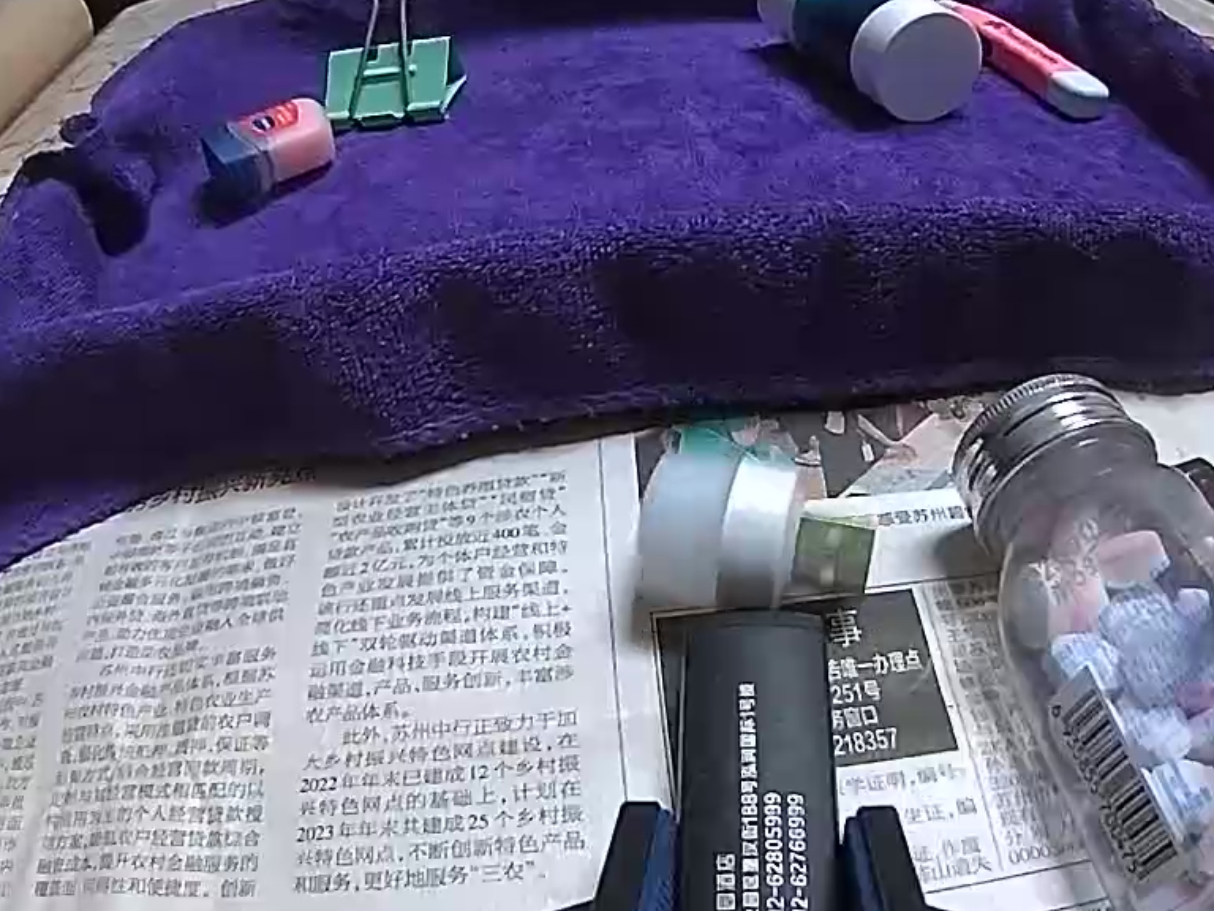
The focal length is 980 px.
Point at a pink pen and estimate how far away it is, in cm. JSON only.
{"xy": [1033, 64], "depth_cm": 26.5}
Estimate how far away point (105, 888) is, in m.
0.120
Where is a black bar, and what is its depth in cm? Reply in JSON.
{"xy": [756, 870], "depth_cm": 11.7}
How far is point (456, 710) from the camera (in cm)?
14.3
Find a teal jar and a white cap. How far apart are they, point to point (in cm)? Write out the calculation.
Teal jar: pixel (867, 24), depth ≈ 23.3 cm
White cap: pixel (716, 530), depth ≈ 13.7 cm
Offset in the image plane ≈ 15.1 cm
Depth offset = 23.3 − 13.7 = 9.6 cm
Total distance = √(offset in the image plane² + depth offset²) = √(15.1² + 9.6²) = 17.9 cm
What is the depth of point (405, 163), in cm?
23.8
